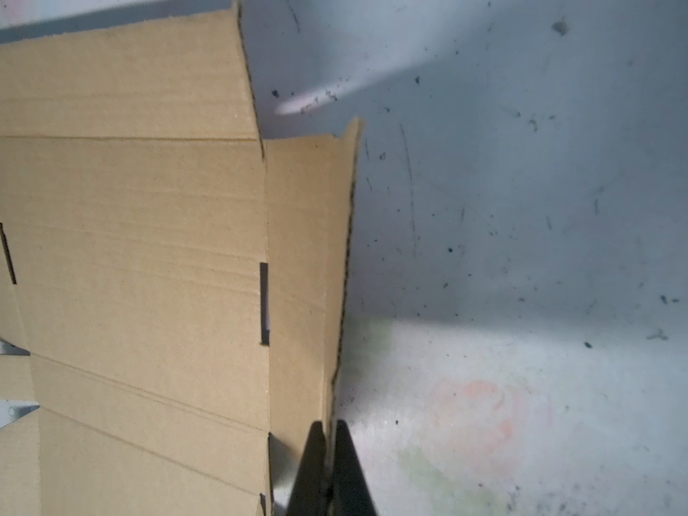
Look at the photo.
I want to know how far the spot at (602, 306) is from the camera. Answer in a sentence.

The estimated depth of the spot at (602, 306) from the camera is 4.5 in.

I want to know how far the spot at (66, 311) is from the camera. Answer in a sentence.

The estimated depth of the spot at (66, 311) from the camera is 6.8 in.

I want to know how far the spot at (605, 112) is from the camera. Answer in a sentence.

The estimated depth of the spot at (605, 112) from the camera is 4.2 in.

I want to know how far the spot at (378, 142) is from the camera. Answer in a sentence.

The estimated depth of the spot at (378, 142) from the camera is 4.9 in.

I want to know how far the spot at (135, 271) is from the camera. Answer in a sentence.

The estimated depth of the spot at (135, 271) from the camera is 6.0 in.

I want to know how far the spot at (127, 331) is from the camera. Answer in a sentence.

The estimated depth of the spot at (127, 331) from the camera is 6.3 in.

